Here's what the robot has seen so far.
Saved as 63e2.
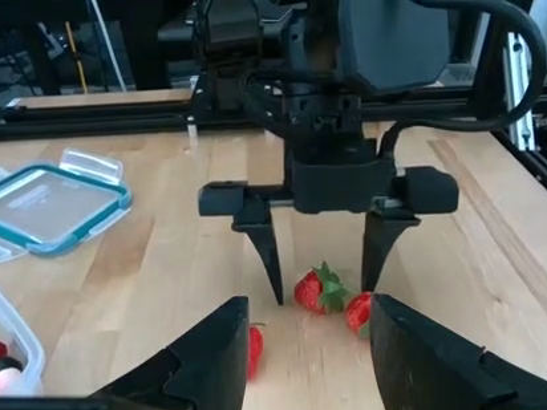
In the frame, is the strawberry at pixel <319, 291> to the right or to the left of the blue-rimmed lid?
Right.
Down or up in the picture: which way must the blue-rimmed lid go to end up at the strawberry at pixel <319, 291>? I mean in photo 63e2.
Down.
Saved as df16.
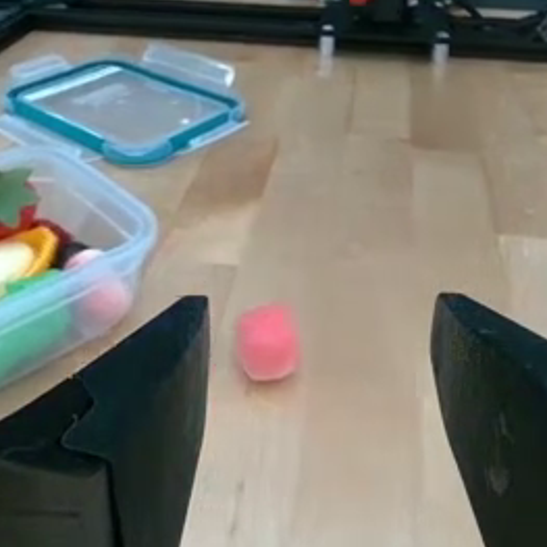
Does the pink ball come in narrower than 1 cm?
No.
